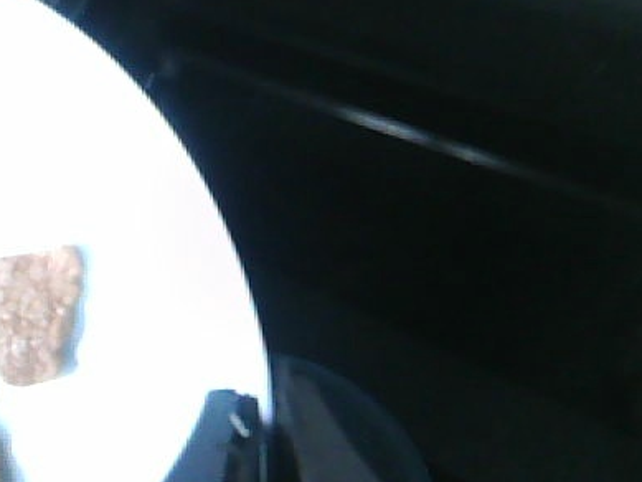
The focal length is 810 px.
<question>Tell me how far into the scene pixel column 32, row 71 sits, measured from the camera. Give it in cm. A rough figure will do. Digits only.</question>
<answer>13</answer>
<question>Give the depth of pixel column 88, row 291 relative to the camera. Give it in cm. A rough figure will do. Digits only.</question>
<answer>14</answer>
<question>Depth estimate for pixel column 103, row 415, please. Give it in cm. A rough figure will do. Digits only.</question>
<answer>14</answer>
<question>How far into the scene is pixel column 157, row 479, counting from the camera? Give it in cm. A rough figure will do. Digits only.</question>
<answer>13</answer>
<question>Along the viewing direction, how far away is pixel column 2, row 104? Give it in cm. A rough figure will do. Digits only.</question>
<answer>13</answer>
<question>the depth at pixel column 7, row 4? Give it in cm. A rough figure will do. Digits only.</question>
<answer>12</answer>
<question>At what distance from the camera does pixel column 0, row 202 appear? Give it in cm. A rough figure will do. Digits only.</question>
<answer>14</answer>
